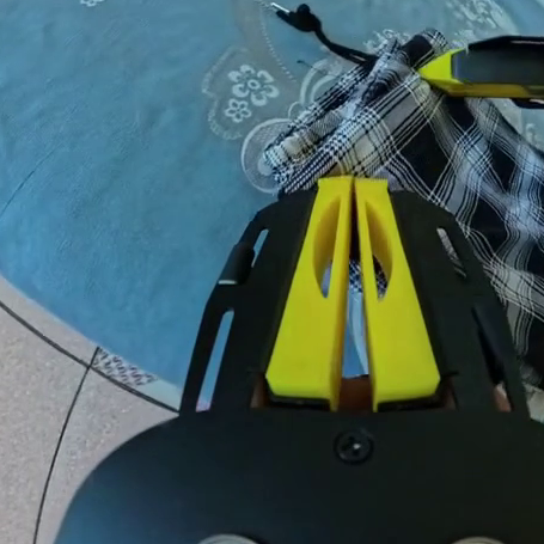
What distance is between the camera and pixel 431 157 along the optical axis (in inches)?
12.13

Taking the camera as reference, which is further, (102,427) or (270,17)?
(102,427)

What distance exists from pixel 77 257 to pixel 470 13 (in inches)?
34.38

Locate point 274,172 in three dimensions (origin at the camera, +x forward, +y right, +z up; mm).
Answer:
(306, 0, 92)

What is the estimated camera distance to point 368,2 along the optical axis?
425mm

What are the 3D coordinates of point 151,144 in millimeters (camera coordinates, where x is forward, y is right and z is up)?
(285, -114, 109)

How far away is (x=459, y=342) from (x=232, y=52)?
15.20 inches

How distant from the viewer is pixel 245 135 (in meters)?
0.31

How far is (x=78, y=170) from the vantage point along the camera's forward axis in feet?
0.86

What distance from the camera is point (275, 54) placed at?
345 millimetres

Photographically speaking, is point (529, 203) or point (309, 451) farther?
point (529, 203)

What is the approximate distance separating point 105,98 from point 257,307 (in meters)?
0.31

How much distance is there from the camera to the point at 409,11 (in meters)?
0.45

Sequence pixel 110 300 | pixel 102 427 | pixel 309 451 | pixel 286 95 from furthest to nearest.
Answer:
pixel 102 427 > pixel 286 95 > pixel 110 300 > pixel 309 451

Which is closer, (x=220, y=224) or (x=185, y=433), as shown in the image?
(x=185, y=433)

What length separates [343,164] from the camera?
0.27m

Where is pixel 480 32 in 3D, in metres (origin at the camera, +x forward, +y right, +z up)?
(0.498, 0.438, 0.512)

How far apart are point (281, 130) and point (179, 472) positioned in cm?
32.0

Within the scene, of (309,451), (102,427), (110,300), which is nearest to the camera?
(309,451)

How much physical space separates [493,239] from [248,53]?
0.36 metres

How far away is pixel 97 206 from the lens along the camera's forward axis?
0.26 metres

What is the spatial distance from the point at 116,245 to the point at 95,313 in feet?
0.18

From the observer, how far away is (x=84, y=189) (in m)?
0.26
